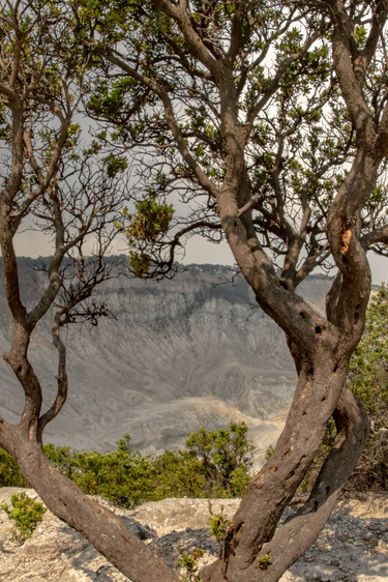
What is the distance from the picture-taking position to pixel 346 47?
6.18 m

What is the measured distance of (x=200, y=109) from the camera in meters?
8.77

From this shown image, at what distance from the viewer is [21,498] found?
30.1ft

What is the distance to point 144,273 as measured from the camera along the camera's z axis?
353 inches

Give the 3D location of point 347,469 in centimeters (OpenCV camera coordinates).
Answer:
(161, 188, 736)

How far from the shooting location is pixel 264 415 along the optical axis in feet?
225

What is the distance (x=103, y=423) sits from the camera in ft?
208

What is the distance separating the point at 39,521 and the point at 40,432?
2539 mm

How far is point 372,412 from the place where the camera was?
13.2 m

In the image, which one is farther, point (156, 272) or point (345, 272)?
point (156, 272)

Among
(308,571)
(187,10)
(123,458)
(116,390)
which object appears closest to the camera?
(187,10)

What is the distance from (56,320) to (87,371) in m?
65.5

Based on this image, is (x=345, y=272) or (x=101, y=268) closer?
(x=345, y=272)

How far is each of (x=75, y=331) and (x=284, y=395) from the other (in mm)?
22972

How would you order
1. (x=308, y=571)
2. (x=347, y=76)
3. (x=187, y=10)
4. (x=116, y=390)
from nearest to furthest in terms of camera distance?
(x=347, y=76) < (x=187, y=10) < (x=308, y=571) < (x=116, y=390)

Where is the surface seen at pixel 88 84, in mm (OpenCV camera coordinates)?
(-1244, -2431, 7943)

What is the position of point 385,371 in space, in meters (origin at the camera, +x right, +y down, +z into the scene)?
(3.65, 1.52, 13.22)

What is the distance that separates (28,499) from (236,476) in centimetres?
435

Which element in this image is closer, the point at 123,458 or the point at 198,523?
the point at 198,523

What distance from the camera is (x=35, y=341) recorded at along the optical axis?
68979 millimetres

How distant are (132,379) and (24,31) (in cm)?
6802

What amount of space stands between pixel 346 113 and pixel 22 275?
208ft

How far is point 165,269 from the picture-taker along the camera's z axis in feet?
29.4
